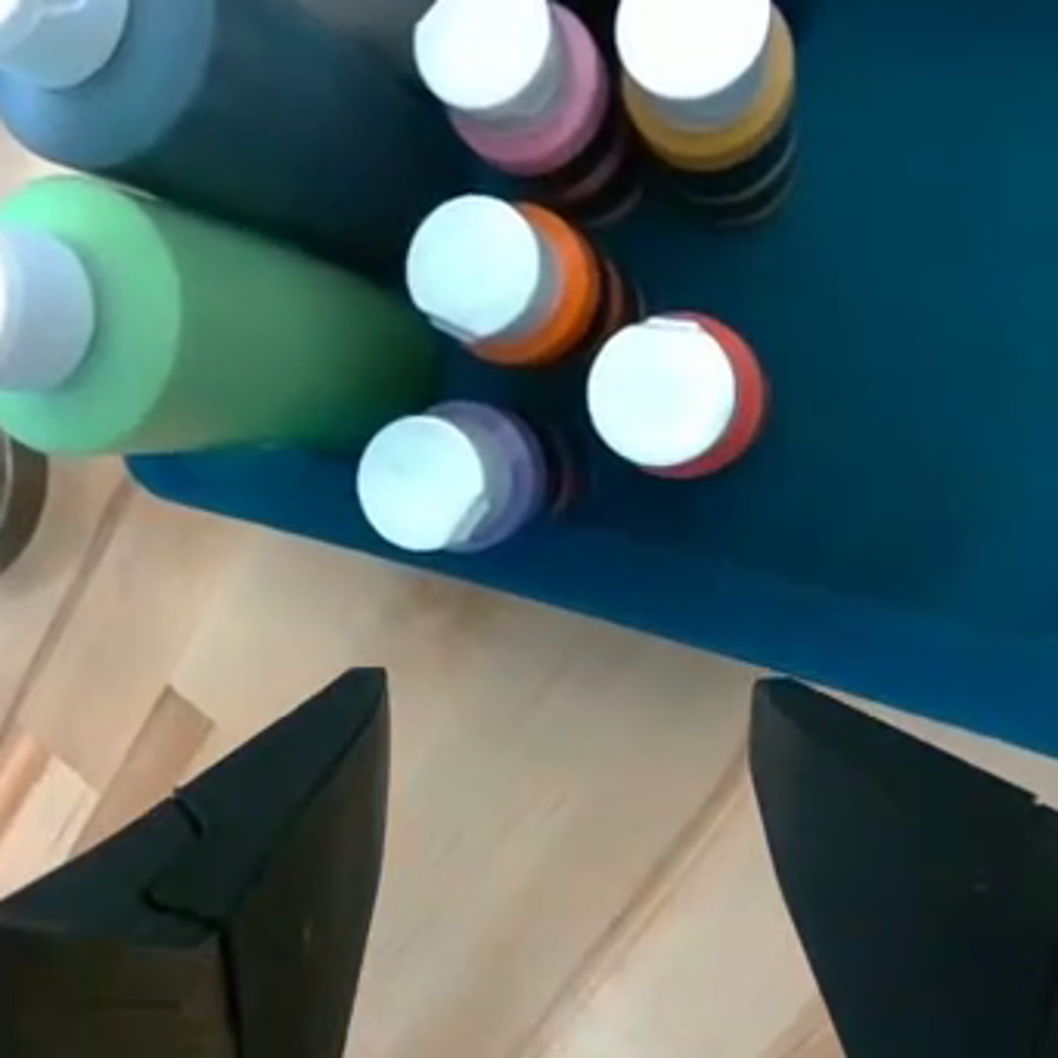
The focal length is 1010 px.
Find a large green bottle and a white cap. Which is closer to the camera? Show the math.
Large green bottle: pixel (144, 330), depth ≈ 17.1 cm
White cap: pixel (32, 20), depth ≈ 14.8 cm
Comparison: 14.8 < 17.1
Answer: white cap
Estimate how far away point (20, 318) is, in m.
0.152
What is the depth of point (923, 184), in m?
0.258
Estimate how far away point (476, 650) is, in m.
0.309
